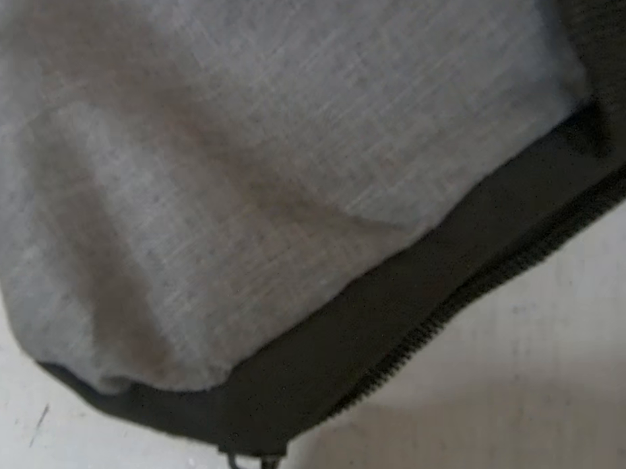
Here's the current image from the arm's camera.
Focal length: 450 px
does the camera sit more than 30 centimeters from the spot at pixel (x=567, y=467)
no
